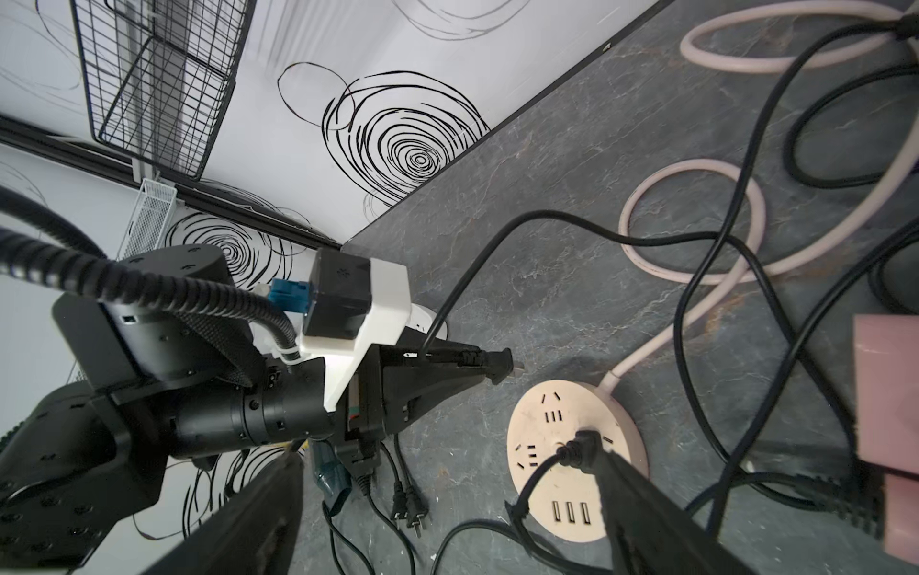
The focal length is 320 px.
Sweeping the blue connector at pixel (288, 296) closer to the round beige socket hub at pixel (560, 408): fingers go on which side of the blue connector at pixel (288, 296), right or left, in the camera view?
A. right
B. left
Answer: B.
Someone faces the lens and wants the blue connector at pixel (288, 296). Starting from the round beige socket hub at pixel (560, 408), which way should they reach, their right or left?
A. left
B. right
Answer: B.
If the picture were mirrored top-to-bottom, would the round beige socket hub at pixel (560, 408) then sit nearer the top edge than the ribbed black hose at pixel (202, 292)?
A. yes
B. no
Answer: A.
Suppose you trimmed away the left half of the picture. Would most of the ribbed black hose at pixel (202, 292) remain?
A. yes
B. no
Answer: B.
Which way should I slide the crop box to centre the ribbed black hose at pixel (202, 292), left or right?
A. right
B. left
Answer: B.
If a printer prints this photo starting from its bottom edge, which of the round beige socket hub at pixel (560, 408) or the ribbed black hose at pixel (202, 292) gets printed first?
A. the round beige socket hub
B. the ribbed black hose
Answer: A.
